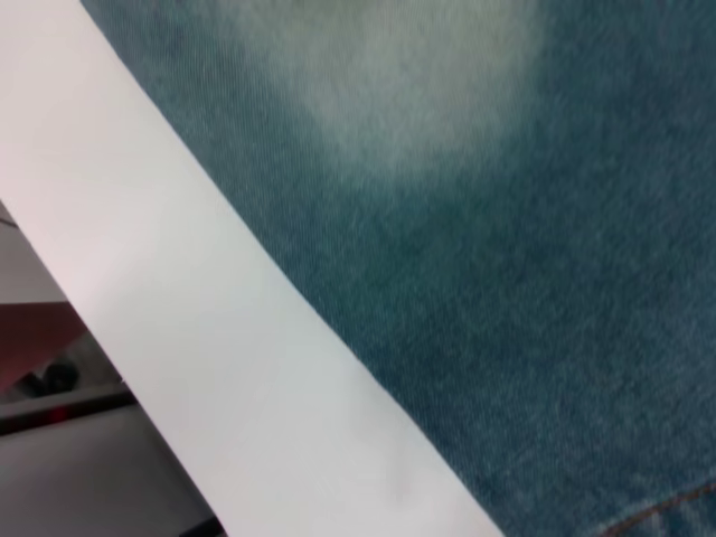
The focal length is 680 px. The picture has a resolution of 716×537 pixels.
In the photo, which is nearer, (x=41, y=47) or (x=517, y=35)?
(x=517, y=35)

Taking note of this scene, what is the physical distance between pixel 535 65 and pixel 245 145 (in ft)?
0.333

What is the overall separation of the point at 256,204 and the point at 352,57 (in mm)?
59

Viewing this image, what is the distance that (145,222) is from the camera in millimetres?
259

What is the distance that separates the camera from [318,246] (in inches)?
8.94

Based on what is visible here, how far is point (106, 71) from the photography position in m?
0.266

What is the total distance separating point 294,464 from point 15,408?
438mm

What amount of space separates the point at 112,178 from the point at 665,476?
0.217 metres

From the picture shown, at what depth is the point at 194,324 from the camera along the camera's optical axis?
250 millimetres

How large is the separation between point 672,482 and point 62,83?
0.261 m

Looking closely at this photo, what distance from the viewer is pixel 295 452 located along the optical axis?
0.764ft

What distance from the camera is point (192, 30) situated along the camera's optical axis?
0.248 metres

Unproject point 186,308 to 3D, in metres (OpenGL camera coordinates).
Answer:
(-0.066, -0.014, -0.252)

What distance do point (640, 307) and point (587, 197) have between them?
3.4 cm

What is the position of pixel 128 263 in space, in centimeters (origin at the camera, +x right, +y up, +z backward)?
(-9.2, 0.3, -26.3)

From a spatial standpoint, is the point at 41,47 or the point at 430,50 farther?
the point at 41,47

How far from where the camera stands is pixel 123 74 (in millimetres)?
262

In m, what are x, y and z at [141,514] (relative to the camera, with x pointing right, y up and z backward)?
(-0.181, -0.197, -0.552)

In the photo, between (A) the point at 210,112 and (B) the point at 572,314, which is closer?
(B) the point at 572,314

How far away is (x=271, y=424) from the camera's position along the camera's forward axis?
0.237 m

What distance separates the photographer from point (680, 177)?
18.3 cm
